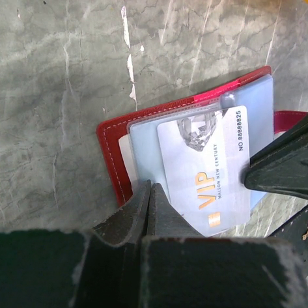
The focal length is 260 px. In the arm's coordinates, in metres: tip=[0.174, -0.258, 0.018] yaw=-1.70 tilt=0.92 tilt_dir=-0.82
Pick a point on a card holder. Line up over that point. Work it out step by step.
Card holder: pixel (114, 140)
Spot straight below the gripper: (143, 184)
Error right in the picture ≈ -0.020 m
Error up in the picture ≈ 0.030 m
Picture right, in the arm's axes = (cos(yaw), sin(yaw)) = (cos(-1.70), sin(-1.70)) = (-0.129, -0.992)
Picture up, in the arm's axes = (-sin(yaw), cos(yaw)) = (0.992, -0.129)
Move = error right * picture right + error up * picture up = -0.020 * (-0.129, -0.992) + 0.030 * (0.992, -0.129) = (0.032, 0.016) m
New position = tip + move = (0.174, -0.258) + (0.032, 0.016) = (0.206, -0.242) m
Distance to move = sqrt(0.032^2 + 0.016^2) = 0.036 m
Lined up already (within 0.02 m)? 0.036 >= 0.02, so no
